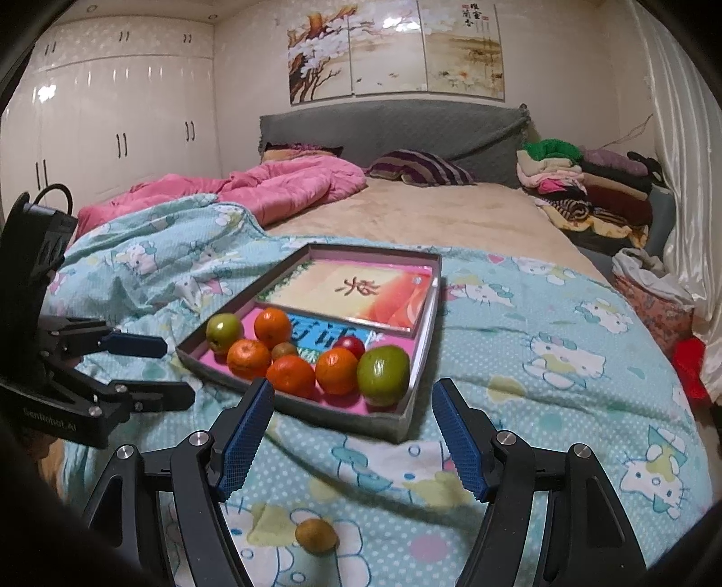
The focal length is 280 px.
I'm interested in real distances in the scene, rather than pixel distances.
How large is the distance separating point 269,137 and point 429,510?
8.543ft

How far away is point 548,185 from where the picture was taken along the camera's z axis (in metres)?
1.135

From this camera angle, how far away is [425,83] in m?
1.578

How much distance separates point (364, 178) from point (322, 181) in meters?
0.380

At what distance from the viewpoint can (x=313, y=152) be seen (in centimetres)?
187.2

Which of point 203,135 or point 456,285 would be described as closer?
point 456,285

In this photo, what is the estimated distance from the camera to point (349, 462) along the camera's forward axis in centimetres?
14.8

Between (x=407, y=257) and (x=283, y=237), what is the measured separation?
0.989ft

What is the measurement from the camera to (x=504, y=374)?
211mm

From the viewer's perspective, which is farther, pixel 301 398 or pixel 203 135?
pixel 203 135

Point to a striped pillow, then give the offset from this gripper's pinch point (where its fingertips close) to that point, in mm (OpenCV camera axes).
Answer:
(419, 166), offset (346, -808, 1213)

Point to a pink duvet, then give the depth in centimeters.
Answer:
(280, 190), 79.1 centimeters

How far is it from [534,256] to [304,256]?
0.463 meters

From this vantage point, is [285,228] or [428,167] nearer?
[285,228]

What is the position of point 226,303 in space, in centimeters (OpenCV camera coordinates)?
(-15.3, -0.7, 30.5)

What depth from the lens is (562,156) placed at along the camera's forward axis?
3.530ft

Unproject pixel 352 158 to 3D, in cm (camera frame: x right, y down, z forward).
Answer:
(-2.4, -114.1, 189.7)

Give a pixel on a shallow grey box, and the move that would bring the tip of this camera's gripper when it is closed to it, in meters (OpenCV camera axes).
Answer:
(397, 427), offset (0.026, 0.040, 0.040)

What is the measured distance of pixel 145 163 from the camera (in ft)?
5.470

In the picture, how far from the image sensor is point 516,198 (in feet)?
3.616
